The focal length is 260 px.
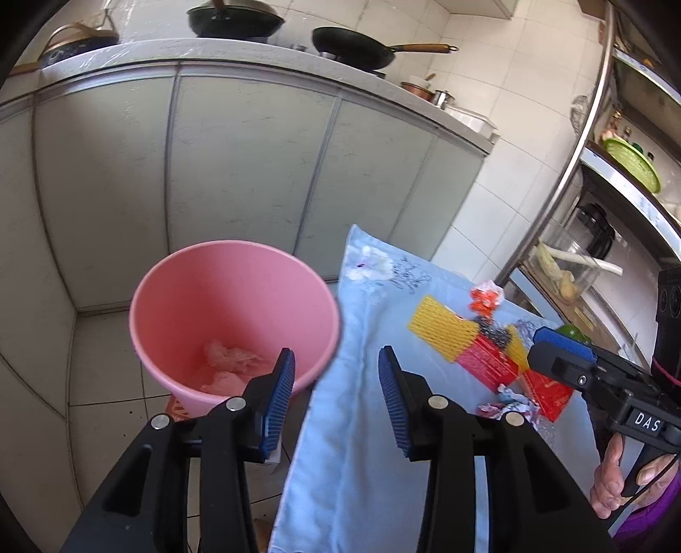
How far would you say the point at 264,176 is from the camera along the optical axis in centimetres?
60.9

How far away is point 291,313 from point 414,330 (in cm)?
16.4

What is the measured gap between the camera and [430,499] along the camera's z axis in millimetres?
44

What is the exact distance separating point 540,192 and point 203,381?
3.993 ft

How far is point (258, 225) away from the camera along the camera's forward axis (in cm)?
70.8

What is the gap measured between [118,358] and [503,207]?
1.505m

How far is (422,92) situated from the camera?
0.966 metres

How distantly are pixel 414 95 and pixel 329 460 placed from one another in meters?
0.843

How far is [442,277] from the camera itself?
1.363 ft

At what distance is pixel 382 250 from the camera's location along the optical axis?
1.388 feet

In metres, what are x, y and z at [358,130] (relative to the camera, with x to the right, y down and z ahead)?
(0.053, -0.436, 0.627)

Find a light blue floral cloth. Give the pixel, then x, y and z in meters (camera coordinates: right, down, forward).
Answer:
[353,426], at (0.013, 0.116, 0.200)

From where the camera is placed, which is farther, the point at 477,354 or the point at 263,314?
the point at 263,314

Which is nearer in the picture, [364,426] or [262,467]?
[364,426]

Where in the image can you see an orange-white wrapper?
(485, 298)

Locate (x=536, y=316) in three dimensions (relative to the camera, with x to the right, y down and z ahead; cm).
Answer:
(41.5, 5.9, 43.7)

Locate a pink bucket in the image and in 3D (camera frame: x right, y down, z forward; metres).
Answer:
[234,298], at (-0.153, 0.014, 0.366)

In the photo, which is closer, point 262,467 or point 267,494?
point 267,494

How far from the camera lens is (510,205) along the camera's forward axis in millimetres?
894

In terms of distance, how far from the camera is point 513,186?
33.95 inches
